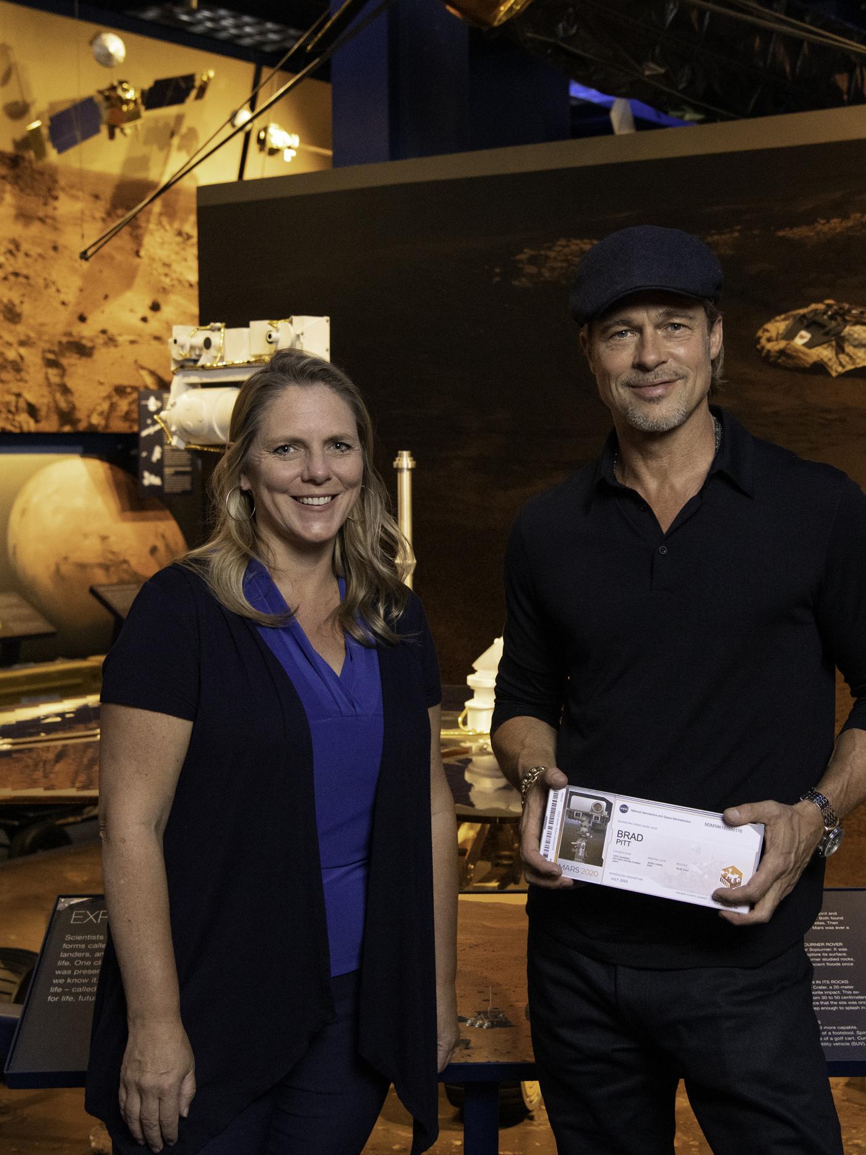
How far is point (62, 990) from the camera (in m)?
1.972
